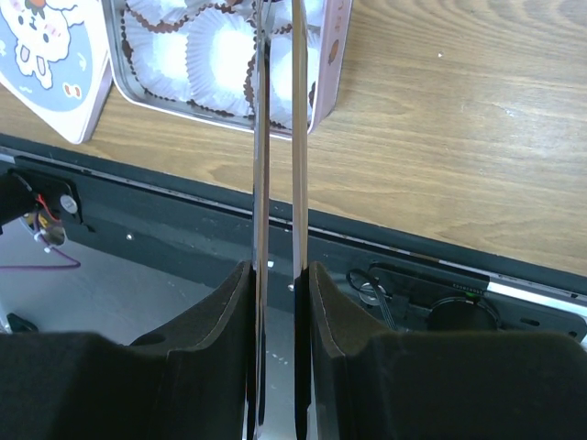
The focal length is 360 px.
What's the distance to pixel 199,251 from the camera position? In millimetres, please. 462mm.
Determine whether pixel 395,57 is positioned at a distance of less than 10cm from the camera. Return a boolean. False
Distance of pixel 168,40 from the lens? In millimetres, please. 303mm.
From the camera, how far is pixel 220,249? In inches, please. 17.6in.
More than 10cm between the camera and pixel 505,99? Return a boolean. True
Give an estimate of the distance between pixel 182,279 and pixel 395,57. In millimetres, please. 387mm.
